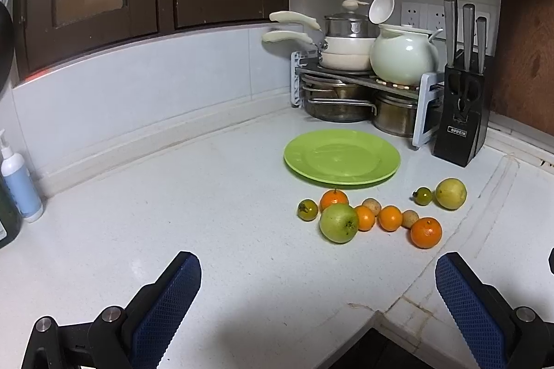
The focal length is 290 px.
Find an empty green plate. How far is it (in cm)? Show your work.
Location: (343, 159)
Endpoints: (283, 150), (399, 164)
Size in the image = √((399 − 283)² + (164 − 150)²) = 117 px
Actual size ≈ 22.3 cm
Depth = focal length × actual size ÷ size in the image = 290 × 22.3 ÷ 117 = 55.3 cm
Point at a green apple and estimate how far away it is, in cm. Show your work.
Location: (338, 222)
Endpoints: (338, 203), (338, 243)
Size in the image = 243 − 203 = 40 px
Actual size ≈ 5.1 cm
Depth = focal length × actual size ÷ size in the image = 290 × 5.1 ÷ 40 = 37.0 cm
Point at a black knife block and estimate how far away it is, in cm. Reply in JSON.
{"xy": [462, 132], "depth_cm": 52.7}
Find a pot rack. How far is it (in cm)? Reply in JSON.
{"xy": [423, 104], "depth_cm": 53.8}
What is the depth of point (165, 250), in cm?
33.7
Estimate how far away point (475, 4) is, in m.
0.533
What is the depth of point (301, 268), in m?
0.327
